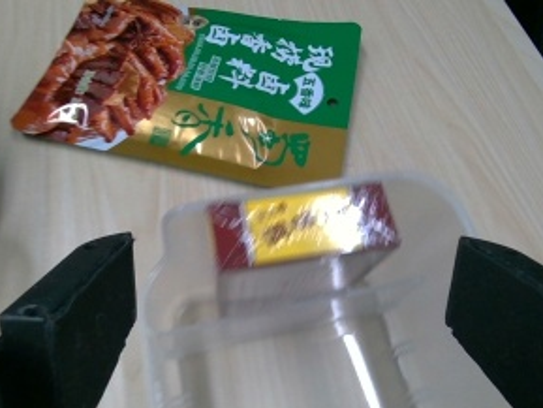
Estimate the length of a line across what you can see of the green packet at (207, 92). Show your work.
Real span ≈ 22.7 cm
Edges: (45, 74), (349, 109)
Span in pixels = √((349 − 45)² + (109 − 74)²) = 306 px
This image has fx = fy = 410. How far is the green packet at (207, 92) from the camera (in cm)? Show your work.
Distance = focal length × real span ÷ span in pixels = 410 × 22.7 ÷ 306 = 30.4 cm
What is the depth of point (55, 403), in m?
0.07
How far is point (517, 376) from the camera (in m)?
0.08
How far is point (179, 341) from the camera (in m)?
0.19
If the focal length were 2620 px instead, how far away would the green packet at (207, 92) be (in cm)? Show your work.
Distance = focal length × real span ÷ span in pixels = 2620 × 22.7 ÷ 306 = 194.4 cm
